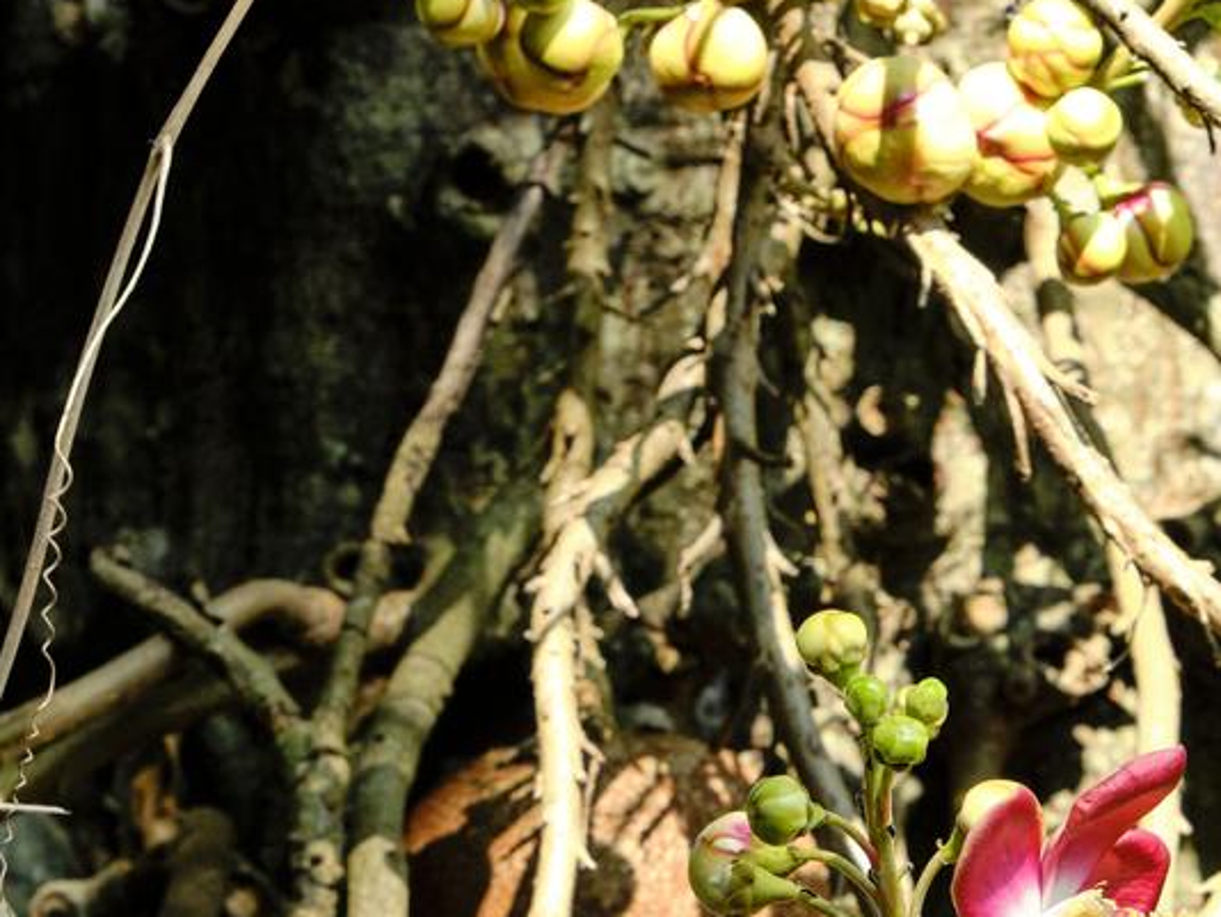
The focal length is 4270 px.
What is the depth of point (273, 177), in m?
1.45
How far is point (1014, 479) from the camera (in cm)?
141.9
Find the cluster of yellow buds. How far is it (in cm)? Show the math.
Pixel: (1018, 136)
Edge pixels: (856, 69), (1192, 218)
Size in the image = sqrt((1192 - 856)^2 + (218 - 69)^2) = 368 px
True size: about 10.5 cm
Depth = focal length * true size / size in the image = 4270 * 10.5 / 368 = 121.8 cm
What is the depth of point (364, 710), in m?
1.34
